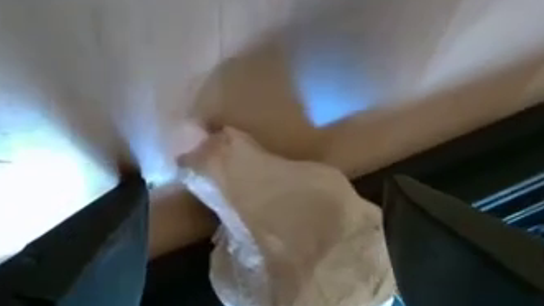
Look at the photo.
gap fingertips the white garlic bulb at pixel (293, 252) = 0.012 m
